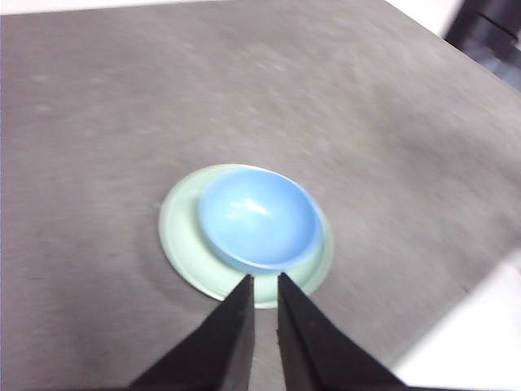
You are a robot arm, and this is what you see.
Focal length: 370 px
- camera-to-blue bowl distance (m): 0.467
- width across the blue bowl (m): 0.136
